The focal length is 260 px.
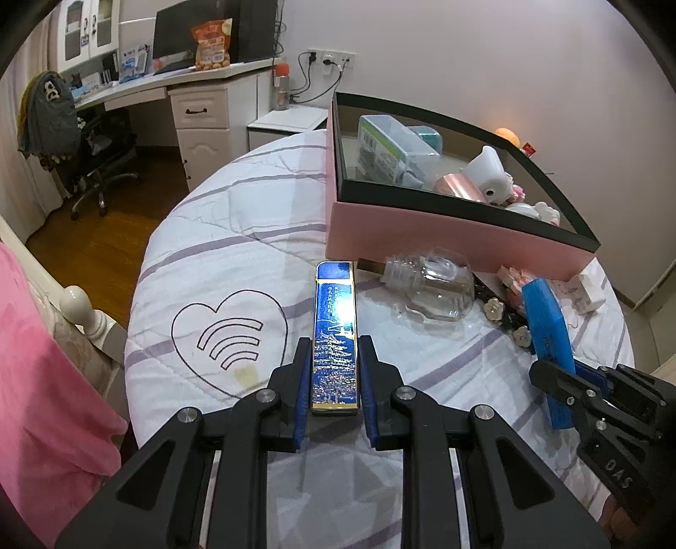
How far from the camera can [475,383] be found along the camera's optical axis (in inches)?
4.94

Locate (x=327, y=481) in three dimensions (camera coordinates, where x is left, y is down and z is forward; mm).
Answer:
(2, 88, 88)

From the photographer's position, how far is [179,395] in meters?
0.10

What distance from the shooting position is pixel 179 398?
0.10m

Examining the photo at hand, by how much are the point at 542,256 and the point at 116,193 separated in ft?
6.75

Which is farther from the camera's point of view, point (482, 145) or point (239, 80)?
point (239, 80)

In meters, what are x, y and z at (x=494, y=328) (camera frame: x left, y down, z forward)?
(-0.111, 0.035, 0.151)

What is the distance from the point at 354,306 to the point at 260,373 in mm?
56

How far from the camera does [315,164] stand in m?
0.24

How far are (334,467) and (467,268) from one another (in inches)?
5.73

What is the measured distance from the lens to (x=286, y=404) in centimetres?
7.4

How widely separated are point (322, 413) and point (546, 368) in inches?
5.24

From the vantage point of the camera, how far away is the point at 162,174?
1.40 meters

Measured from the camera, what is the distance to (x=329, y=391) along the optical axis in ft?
0.31

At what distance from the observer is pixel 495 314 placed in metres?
0.15

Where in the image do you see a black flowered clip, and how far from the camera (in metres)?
(503,313), 0.150 metres

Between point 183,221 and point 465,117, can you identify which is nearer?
point 183,221

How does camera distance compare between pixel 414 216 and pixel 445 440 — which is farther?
pixel 414 216

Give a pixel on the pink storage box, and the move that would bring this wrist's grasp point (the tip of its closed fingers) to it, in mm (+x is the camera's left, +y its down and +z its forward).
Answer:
(423, 232), offset (-56, -62, 20)

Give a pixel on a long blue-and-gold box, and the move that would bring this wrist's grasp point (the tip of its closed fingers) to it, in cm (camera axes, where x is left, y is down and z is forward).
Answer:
[335,304], offset (-0.2, -2.2, -0.7)
